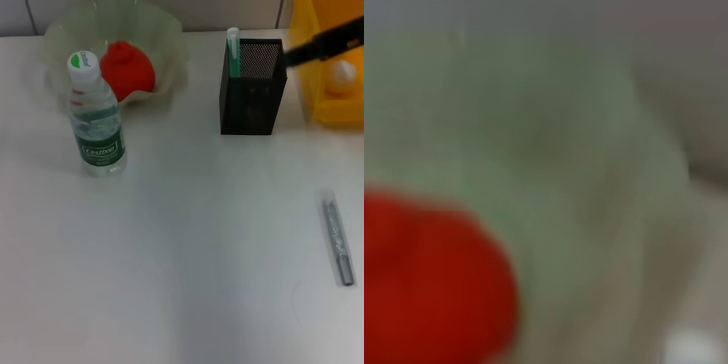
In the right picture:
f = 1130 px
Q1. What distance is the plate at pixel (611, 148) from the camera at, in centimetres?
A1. Approx. 44.1 cm.

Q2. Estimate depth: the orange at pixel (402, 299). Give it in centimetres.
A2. Approx. 38.0 cm.

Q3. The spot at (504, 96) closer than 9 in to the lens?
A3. Nope.

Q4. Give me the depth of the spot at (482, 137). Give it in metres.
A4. Approx. 0.490 m.

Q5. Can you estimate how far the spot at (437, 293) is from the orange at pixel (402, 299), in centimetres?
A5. Approx. 1.3 cm.

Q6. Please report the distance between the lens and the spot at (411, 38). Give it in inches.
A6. Approx. 19.3 in.

